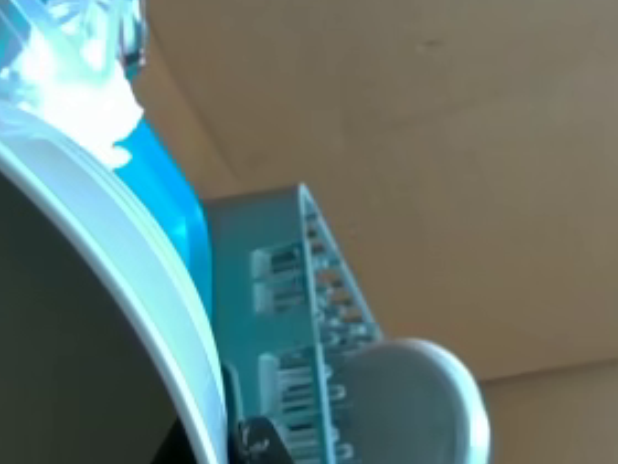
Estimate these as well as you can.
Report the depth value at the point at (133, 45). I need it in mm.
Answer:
416 mm
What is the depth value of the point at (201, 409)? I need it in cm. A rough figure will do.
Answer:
7 cm
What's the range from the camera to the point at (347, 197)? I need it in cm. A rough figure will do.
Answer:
88 cm
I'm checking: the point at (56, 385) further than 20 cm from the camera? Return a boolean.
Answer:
False
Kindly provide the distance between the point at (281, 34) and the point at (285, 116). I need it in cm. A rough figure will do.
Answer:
11 cm
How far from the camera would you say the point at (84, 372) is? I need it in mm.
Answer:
115 mm
